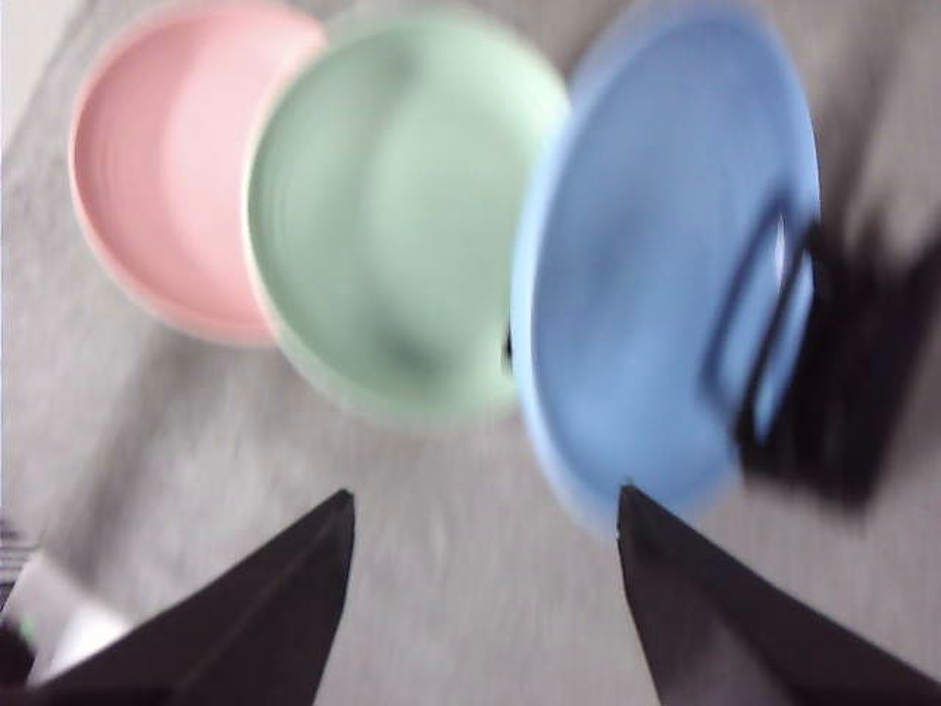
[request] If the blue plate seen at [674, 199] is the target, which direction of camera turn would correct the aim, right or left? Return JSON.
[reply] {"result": "right"}
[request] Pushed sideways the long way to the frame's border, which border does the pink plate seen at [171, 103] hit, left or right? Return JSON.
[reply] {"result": "right"}
